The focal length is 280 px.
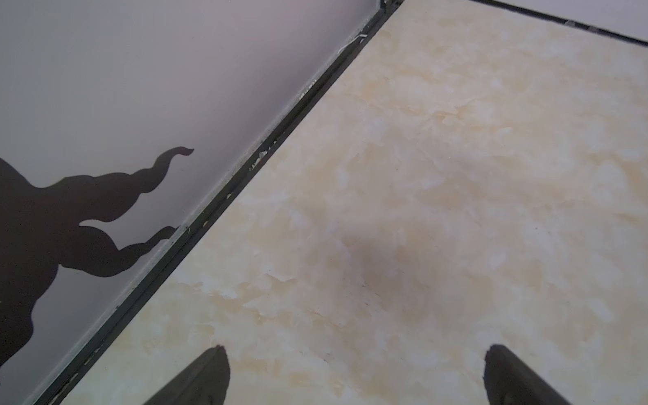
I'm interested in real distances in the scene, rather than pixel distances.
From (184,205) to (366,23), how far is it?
0.351 metres

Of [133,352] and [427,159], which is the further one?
[427,159]

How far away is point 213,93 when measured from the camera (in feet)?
0.964

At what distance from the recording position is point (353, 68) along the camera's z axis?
346 mm

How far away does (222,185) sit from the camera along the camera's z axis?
0.336 meters

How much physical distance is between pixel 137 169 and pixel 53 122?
6.4 centimetres

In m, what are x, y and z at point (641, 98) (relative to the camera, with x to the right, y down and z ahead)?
(0.343, -0.105, 0.260)

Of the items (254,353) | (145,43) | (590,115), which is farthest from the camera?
(590,115)

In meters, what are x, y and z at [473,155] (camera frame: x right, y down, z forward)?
(0.150, -0.044, 0.261)

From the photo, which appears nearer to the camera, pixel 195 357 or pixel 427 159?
pixel 195 357

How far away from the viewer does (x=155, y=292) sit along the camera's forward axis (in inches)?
9.72

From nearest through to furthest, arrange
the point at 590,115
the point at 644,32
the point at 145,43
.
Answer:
1. the point at 145,43
2. the point at 590,115
3. the point at 644,32

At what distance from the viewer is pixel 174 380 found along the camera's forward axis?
78 millimetres

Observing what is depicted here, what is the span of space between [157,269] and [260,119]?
193 mm

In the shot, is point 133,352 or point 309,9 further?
point 309,9

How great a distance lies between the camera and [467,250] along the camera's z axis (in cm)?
21.9

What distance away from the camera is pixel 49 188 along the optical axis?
0.225 meters

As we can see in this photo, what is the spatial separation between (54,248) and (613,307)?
0.435 metres

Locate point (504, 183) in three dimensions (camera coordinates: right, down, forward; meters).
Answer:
(0.171, -0.017, 0.241)

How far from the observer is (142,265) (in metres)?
0.307

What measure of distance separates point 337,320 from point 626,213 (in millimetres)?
263

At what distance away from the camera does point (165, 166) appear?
28.8 centimetres

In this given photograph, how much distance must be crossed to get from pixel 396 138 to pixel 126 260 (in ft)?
0.963
